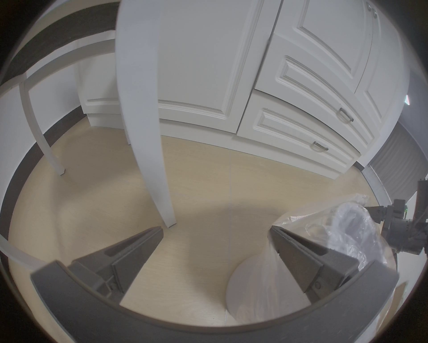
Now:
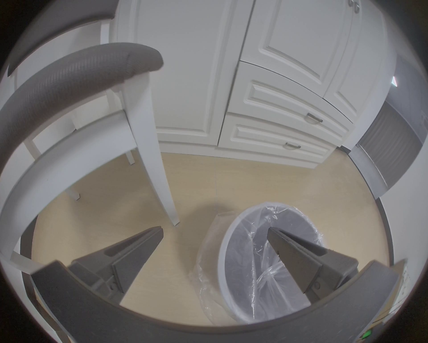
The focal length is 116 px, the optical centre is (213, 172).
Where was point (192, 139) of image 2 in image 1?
[207, 122]
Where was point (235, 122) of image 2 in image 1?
[261, 105]
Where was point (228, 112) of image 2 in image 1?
[255, 90]
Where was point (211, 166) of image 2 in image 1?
[226, 158]
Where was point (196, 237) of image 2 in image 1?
[197, 248]
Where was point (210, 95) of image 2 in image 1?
[236, 66]
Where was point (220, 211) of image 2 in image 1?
[234, 215]
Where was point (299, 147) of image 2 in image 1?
[327, 149]
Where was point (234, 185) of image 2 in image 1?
[253, 183]
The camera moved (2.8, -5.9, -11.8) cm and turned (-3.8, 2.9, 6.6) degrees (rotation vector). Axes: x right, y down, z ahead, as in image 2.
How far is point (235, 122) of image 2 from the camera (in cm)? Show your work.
In image 1: (261, 105)
Lens distortion: too large to triangulate
Depth by eye ≈ 45.1 cm
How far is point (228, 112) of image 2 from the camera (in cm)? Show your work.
In image 1: (255, 90)
Lens distortion: too large to triangulate
Depth by eye ≈ 41.4 cm
